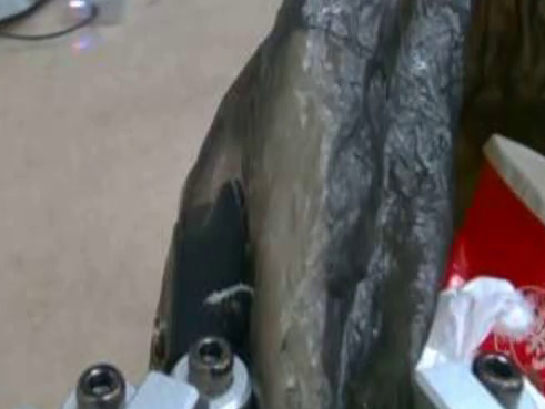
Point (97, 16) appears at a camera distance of 1.147 m.
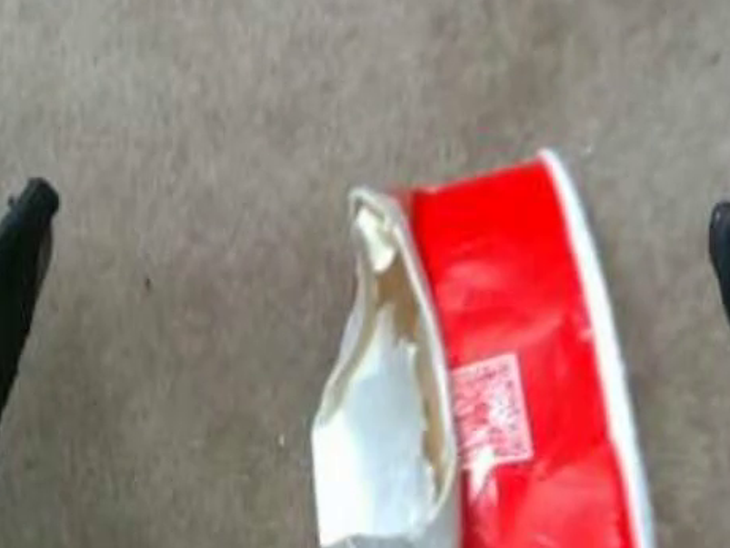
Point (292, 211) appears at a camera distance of 0.322 m.
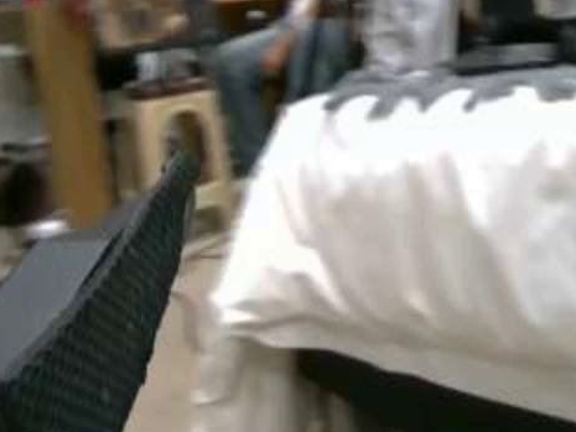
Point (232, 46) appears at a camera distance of 2.482 m.
